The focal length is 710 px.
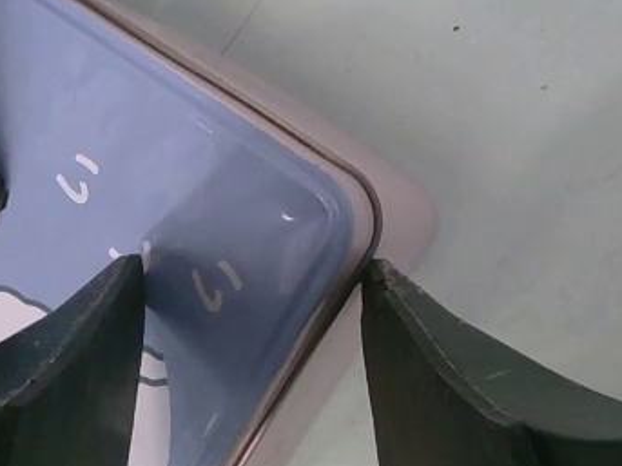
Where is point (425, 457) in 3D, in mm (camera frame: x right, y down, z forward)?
(15, 29, 94)

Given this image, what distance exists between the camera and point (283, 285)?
13.7cm

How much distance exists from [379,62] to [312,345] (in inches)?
3.51

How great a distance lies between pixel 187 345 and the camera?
0.14 metres

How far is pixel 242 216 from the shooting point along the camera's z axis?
140 millimetres

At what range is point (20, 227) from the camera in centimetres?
16.2

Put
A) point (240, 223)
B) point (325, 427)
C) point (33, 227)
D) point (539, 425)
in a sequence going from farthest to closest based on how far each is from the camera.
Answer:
point (325, 427), point (33, 227), point (240, 223), point (539, 425)

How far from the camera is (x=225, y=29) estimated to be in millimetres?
211

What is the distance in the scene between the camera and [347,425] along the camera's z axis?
0.644 feet

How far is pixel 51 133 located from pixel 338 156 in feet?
0.22

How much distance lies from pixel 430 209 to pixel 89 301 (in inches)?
3.94

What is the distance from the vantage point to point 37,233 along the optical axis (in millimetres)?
161

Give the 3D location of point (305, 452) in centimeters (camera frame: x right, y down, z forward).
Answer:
(-0.2, 6.1, 20.0)

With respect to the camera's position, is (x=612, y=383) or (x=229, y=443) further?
(x=612, y=383)

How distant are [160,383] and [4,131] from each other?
0.07m

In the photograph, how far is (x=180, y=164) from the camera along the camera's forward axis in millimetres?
145

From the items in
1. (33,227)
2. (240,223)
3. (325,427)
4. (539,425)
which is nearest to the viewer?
(539,425)

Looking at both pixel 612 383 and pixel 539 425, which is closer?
pixel 539 425

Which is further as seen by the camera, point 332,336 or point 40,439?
point 332,336

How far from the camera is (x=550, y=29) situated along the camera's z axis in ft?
0.58

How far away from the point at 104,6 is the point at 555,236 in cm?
12.2

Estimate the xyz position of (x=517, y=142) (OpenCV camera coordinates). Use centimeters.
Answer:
(5.1, -2.3, 18.1)

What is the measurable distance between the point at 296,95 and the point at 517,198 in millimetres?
67
